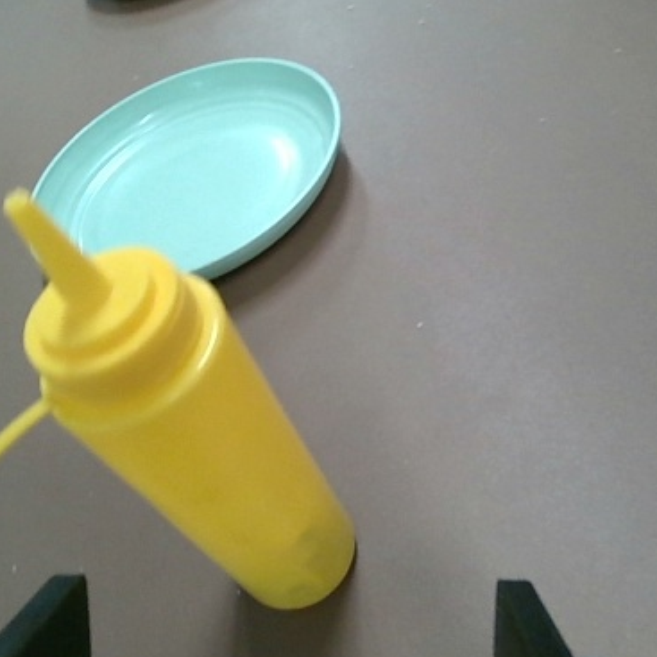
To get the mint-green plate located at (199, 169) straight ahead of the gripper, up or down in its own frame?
Move up.
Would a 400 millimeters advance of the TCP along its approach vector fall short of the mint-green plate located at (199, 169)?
no
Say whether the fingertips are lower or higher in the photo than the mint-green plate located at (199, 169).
The fingertips are lower in the photo.
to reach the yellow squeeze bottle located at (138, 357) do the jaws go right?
no
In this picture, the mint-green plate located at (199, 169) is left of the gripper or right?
Going by the photo, left.
